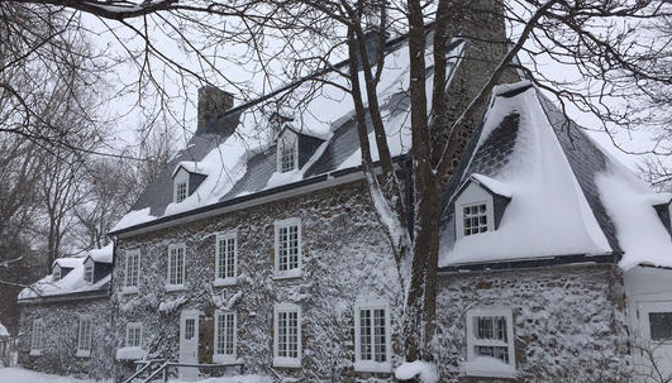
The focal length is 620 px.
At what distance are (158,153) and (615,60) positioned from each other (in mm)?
28589

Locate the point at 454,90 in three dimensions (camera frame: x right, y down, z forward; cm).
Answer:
(302, -257, 1596)

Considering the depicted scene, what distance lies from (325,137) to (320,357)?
5.99 meters

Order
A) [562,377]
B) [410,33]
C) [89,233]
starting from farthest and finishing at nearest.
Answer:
[89,233]
[562,377]
[410,33]

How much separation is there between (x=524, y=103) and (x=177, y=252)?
472 inches

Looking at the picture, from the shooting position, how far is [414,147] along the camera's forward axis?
10090 millimetres

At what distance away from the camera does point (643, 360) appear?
11.6 m

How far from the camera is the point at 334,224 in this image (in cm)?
1552

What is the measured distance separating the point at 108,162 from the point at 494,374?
25797 mm

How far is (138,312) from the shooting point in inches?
856

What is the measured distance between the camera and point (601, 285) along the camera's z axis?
11602mm

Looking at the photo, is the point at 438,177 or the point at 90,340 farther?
the point at 90,340

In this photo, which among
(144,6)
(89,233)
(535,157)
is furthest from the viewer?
(89,233)

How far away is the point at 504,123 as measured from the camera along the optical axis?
15517mm

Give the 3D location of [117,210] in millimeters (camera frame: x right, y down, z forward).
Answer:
(-14046, 1218, 39788)

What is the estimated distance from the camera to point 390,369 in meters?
13.8

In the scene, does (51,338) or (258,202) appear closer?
(258,202)

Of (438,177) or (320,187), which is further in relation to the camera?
(320,187)

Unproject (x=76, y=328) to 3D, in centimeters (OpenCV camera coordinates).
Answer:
(-1087, 572, 2589)

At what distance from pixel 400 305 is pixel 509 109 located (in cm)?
777

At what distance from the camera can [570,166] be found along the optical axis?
44.5 ft

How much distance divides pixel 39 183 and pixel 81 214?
16116 millimetres

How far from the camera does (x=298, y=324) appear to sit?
16.1 m
